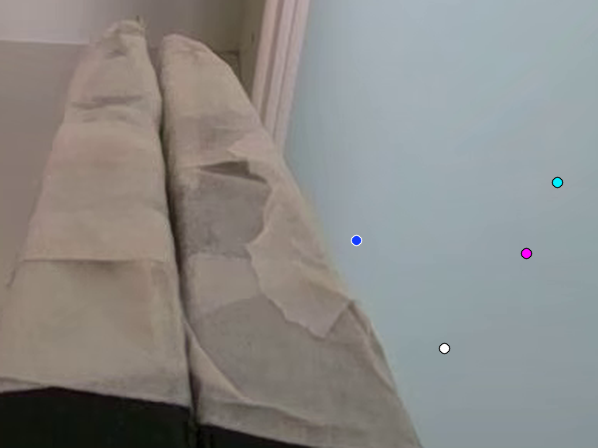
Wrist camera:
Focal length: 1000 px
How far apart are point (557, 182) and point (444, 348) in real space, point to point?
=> 0.160 m.
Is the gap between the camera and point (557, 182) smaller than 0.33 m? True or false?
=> False.
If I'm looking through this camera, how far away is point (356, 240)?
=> 0.656 m.
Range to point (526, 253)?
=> 0.681 m.
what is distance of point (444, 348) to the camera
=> 0.742 m.
